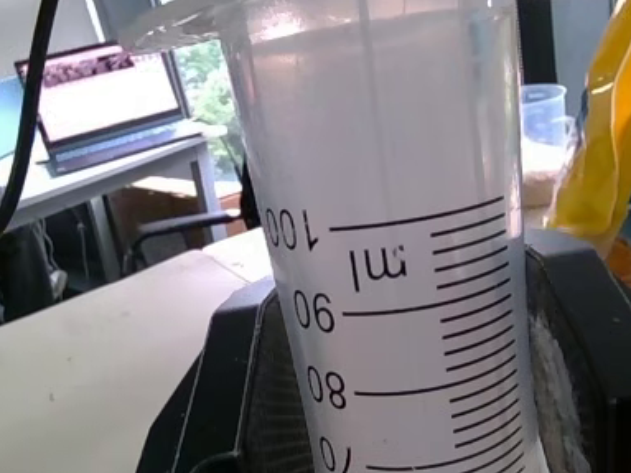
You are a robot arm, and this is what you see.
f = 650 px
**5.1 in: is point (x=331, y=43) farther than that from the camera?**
no

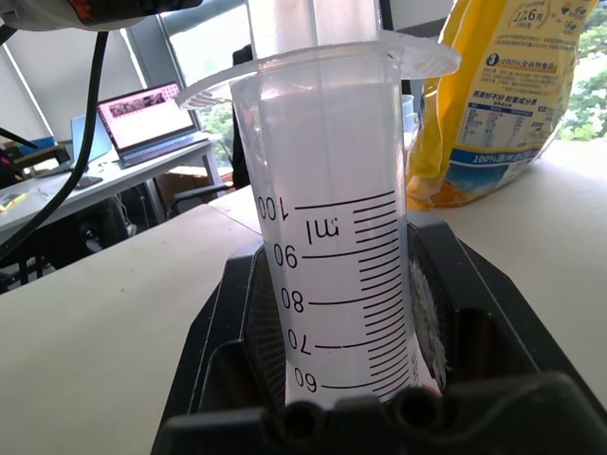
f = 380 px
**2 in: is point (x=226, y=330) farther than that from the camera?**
yes

